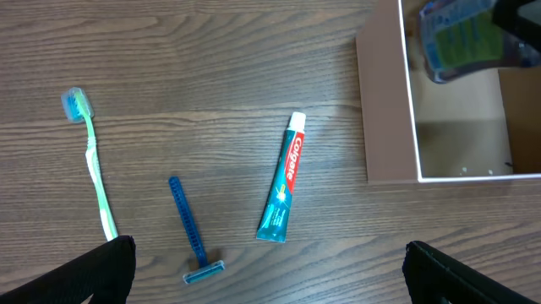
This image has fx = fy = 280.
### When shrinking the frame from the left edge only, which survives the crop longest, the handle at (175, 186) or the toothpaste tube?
the toothpaste tube

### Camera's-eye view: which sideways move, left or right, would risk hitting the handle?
left

